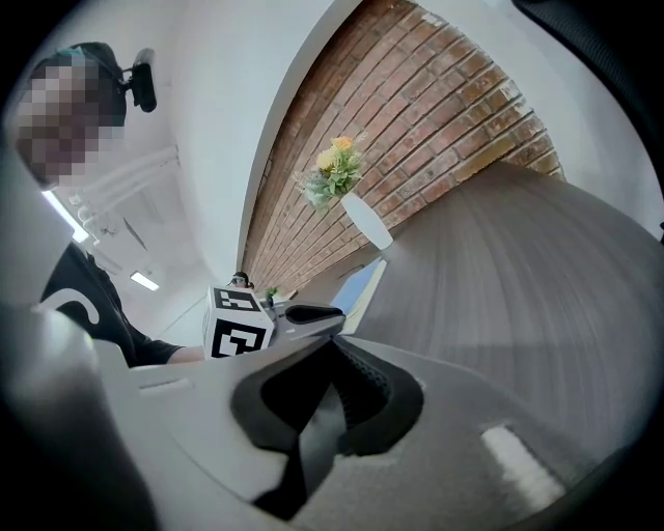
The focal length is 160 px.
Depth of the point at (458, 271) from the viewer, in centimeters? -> about 17.5 centimeters
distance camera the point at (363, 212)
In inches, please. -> about 18.3 inches
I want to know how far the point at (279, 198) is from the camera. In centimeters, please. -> about 88.5 centimeters
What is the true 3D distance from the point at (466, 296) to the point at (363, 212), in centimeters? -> about 38.3 centimeters
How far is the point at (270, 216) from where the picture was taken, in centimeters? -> about 103.3 centimeters
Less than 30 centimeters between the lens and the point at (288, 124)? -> no
